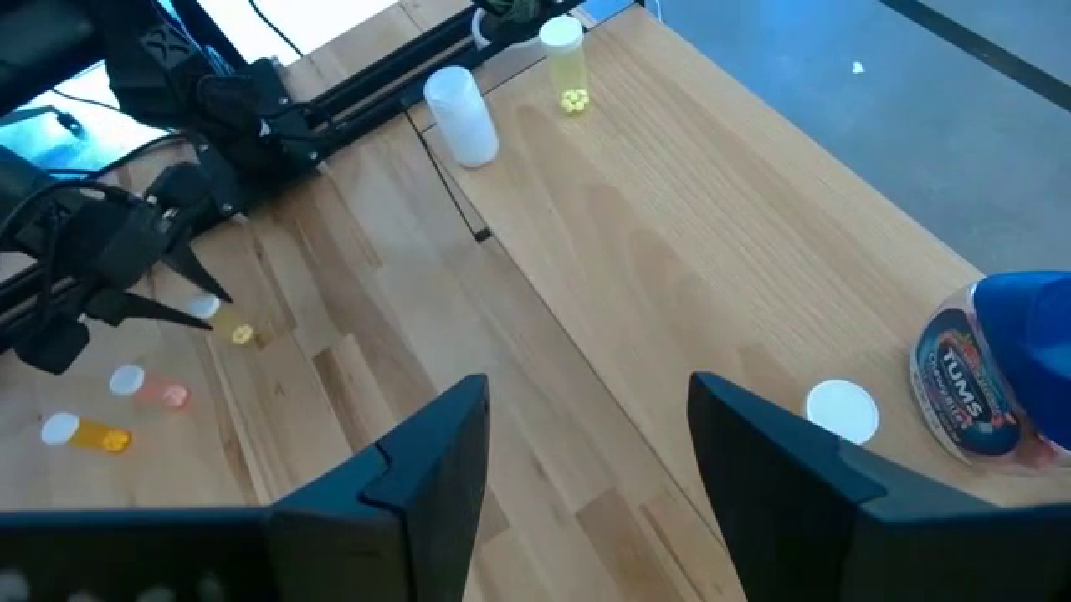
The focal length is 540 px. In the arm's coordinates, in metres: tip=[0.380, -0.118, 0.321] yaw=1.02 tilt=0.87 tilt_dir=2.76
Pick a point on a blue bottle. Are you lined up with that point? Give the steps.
Blue bottle: at (1001, 368)
Going straight down, the gripper lands at: (651, 537)
Error right in the image ≈ 0.139 m
Error up in the image ≈ 0.036 m
Image right, in the arm's axes = (cos(yaw), sin(yaw)) = (cos(1.02), sin(1.02)) = (0.523, 0.852)
Image up, in the arm's axes = (-sin(yaw), cos(yaw)) = (-0.852, 0.523)
Move = error right · image right + error up · image up = 0.139 · (0.523, 0.852) + 0.036 · (-0.852, 0.523) = (0.042, 0.137) m
Goal = tip + move = (0.380, -0.118) + (0.042, 0.137) = (0.422, 0.019) m
Distance to move = √(0.042² + 0.137²) = 0.143 m
Lined up (within 0.02 m)? 0.143 ≥ 0.02, so no
